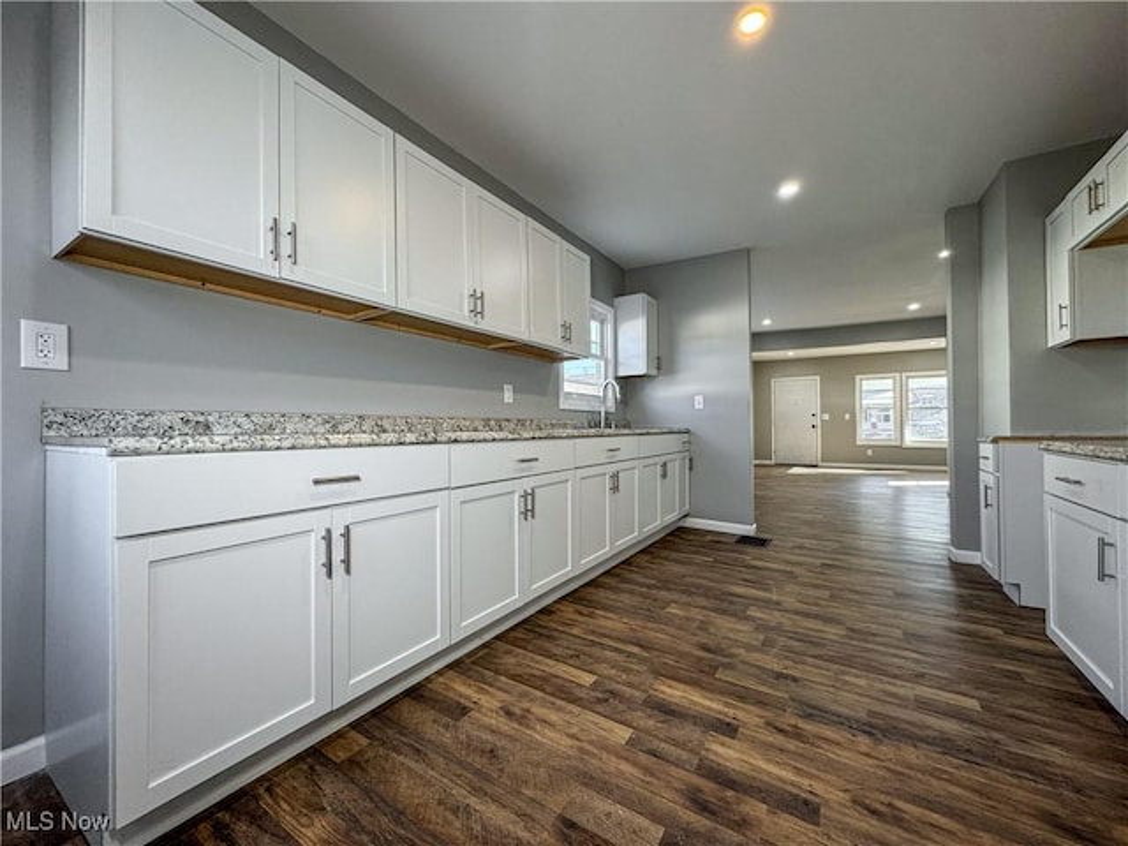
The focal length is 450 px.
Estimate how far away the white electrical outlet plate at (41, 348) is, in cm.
121.8
